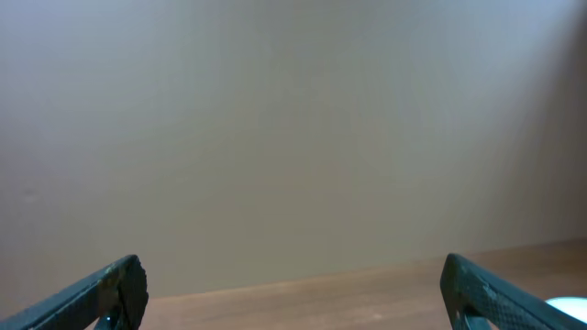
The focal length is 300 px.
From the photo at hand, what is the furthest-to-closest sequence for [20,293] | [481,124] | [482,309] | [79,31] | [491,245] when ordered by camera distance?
[491,245] > [481,124] > [20,293] > [79,31] > [482,309]

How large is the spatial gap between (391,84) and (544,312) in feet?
2.039

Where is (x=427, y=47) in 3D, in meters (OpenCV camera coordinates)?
(0.285, -0.253, 0.630)

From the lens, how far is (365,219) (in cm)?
68.2

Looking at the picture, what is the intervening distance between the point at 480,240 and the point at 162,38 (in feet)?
2.797

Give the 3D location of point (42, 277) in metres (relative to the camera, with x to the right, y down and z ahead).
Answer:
(-0.481, 0.214, 0.564)

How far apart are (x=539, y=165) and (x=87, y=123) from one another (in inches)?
39.96

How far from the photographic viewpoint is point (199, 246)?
0.613 metres

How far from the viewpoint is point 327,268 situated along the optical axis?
68.4 cm

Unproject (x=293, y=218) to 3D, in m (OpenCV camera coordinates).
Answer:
(0.000, 0.114, 0.645)

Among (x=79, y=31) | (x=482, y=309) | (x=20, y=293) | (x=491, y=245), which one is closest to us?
(x=482, y=309)

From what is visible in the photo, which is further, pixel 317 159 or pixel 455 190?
pixel 455 190

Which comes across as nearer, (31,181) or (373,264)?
(31,181)

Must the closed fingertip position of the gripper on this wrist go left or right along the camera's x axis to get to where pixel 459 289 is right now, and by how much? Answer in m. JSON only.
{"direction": "right", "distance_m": 0.049}

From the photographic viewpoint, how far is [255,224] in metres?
0.629

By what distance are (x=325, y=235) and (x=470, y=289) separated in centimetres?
60.3

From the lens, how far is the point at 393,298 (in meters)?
0.578

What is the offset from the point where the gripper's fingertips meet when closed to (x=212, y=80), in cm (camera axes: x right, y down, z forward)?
(-15.2, -19.4, 46.0)

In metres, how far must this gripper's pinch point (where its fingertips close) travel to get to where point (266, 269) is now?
0.593

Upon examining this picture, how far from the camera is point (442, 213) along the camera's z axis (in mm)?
716

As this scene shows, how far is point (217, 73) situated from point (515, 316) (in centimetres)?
56.5

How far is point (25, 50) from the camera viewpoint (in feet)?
1.597

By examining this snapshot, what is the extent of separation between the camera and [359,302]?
1.867 ft

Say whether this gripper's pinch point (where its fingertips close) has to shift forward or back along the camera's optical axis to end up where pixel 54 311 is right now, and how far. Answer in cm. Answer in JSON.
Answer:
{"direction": "back", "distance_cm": 3.3}

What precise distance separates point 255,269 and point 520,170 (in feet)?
2.262

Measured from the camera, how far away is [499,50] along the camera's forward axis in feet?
2.168
